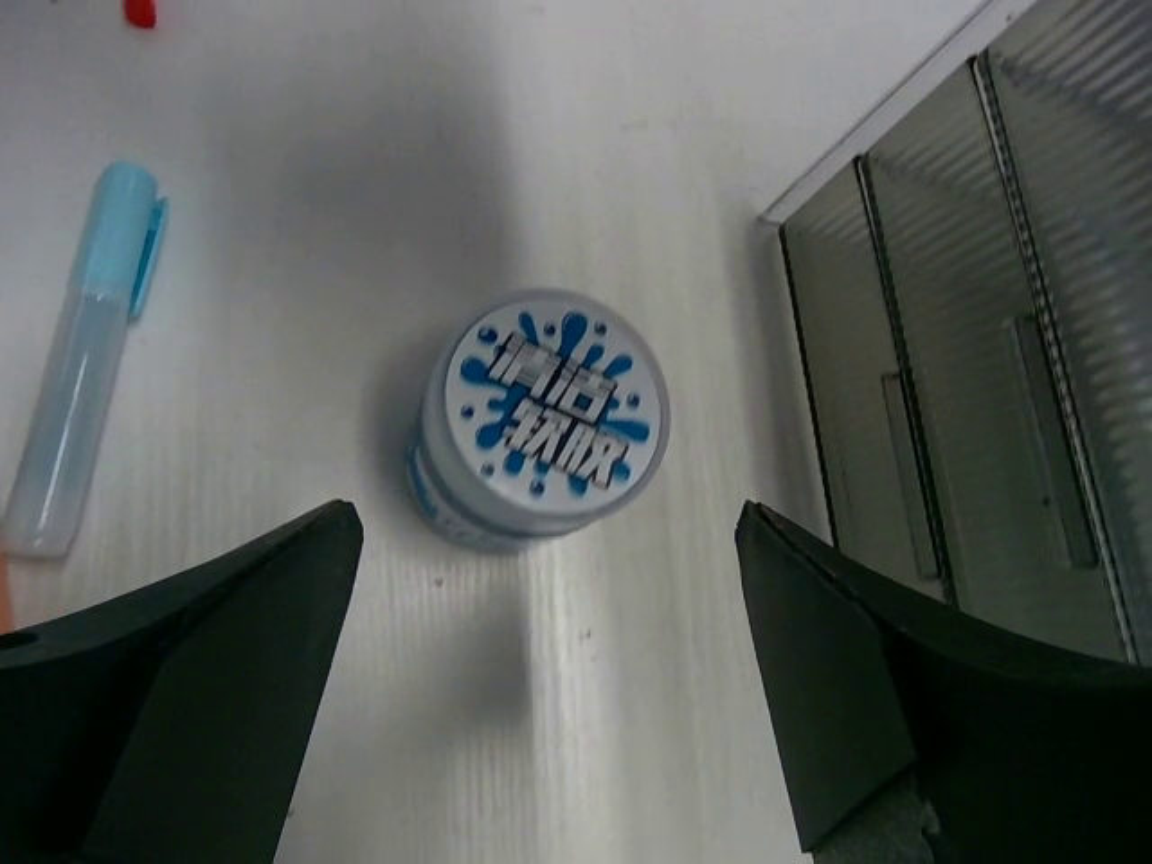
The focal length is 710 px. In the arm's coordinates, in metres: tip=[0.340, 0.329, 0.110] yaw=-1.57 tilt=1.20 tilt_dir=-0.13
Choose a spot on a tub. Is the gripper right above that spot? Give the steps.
Tub: pixel (540, 418)
Spot straight below the gripper: (462, 568)
Offset right in the picture ~ 0.004 m
Offset up in the picture ~ 0.030 m
Picture right, in the arm's axes = (cos(yaw), sin(yaw)) = (cos(-1.57), sin(-1.57)) = (0.001, -1.000)
Picture up, in the arm's axes = (-sin(yaw), cos(yaw)) = (1.000, 0.001)
Move = offset right * picture right + offset up * picture up = 0.004 * (0.001, -1.000) + 0.030 * (1.000, 0.001) = (0.030, -0.004) m
Target = tip + move = (0.340, 0.329) + (0.030, -0.004) = (0.370, 0.325) m
Distance to move = sqrt(0.030**2 + (-0.004)**2) = 0.030 m
Lined up (within 0.02 m)? 0.030 >= 0.02, so no
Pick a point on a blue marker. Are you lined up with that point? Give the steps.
Blue marker: pixel (76, 360)
Spot straight below the gripper: (462, 568)
Offset right in the picture ~ -0.119 m
Offset up in the picture ~ 0.052 m
Picture right, in the arm's axes = (cos(yaw), sin(yaw)) = (cos(-1.57), sin(-1.57)) = (0.001, -1.000)
Picture up, in the arm's axes = (-sin(yaw), cos(yaw)) = (1.000, 0.001)
Move = offset right * picture right + offset up * picture up = -0.119 * (0.001, -1.000) + 0.052 * (1.000, 0.001) = (0.052, 0.119) m
Target = tip + move = (0.340, 0.329) + (0.052, 0.119) = (0.392, 0.448) m
Distance to move = sqrt(0.052**2 + 0.119**2) = 0.130 m
Lined up (within 0.02 m)? 0.130 >= 0.02, so no
